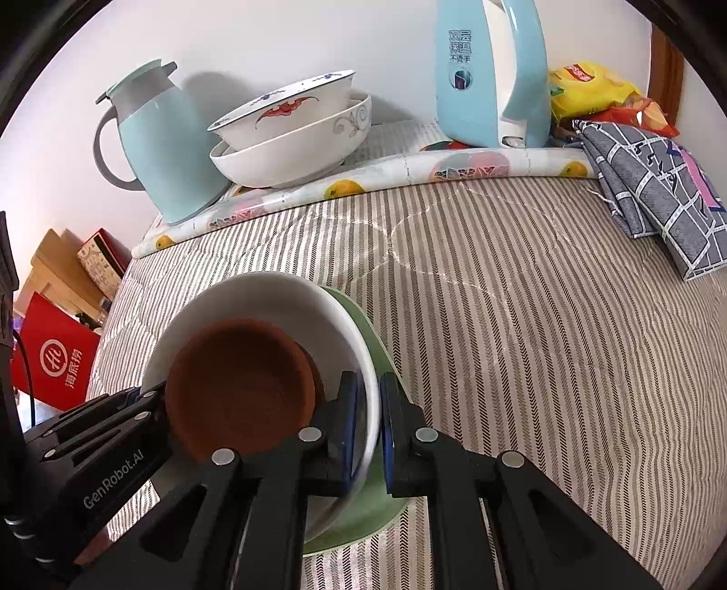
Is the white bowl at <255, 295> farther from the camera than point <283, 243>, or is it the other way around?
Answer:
I think point <283, 243>.
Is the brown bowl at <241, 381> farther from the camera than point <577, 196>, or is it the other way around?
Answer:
I think point <577, 196>.
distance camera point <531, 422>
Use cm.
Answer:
That's 13.1 cm.
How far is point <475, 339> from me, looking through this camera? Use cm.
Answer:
The camera is 16.4 cm from point <475, 339>.
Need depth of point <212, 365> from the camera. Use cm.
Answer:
Maybe 11.3 cm.
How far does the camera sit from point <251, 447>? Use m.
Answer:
Maybe 0.104 m.
